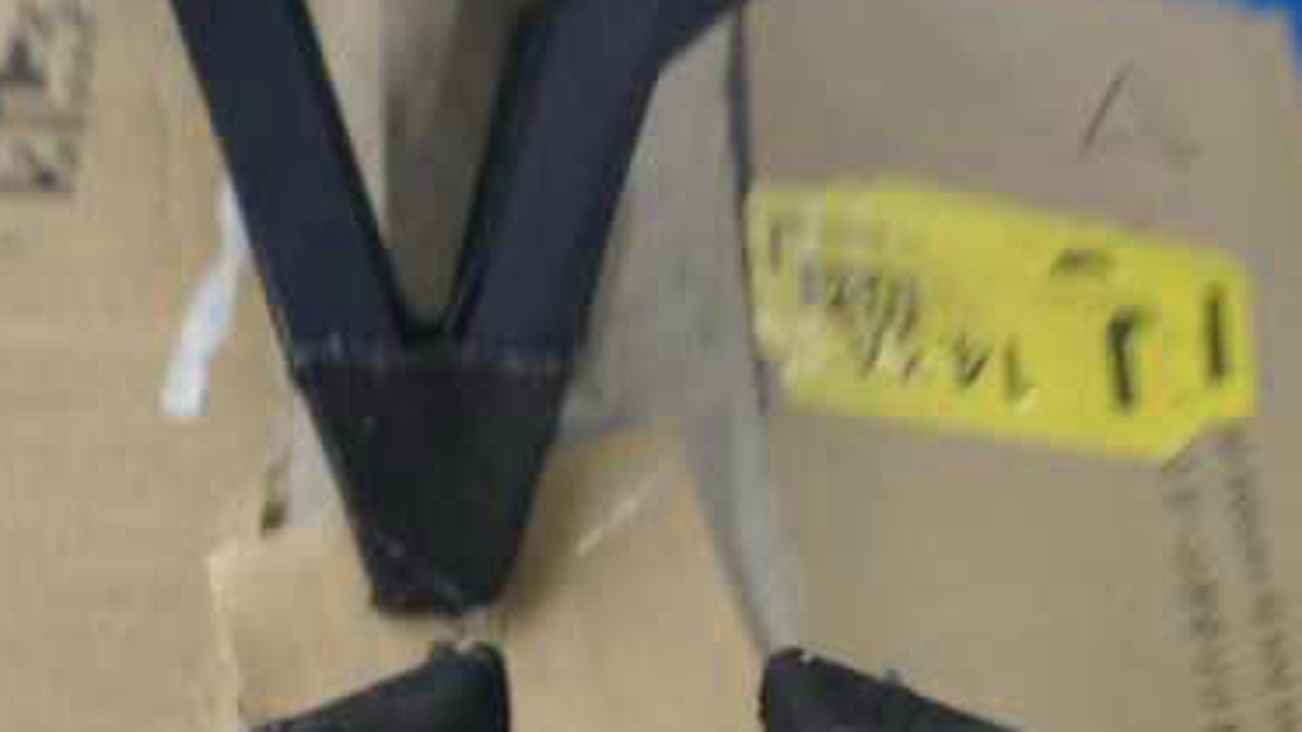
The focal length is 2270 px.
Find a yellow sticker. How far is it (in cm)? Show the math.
Position in the image: (925, 306)
Edges: (754, 279), (1255, 359)
Apparent span = sqrt((1255 - 754)^2 + (359 - 279)^2) = 507 px
Physical span: about 6.2 cm
Depth = focal length * physical span / apparent span = 2270 * 6.2 / 507 = 27.8 cm
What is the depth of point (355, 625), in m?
0.230
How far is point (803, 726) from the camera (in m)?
0.146
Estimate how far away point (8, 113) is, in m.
0.262
